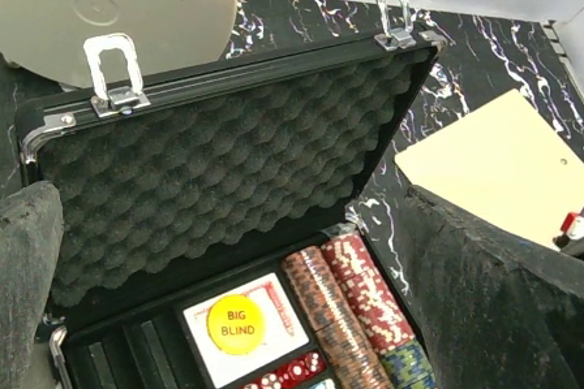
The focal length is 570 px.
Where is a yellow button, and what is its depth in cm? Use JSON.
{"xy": [233, 320], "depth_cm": 46.4}
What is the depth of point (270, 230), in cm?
50.2
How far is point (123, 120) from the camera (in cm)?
31.0
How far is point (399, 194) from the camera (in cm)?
62.0
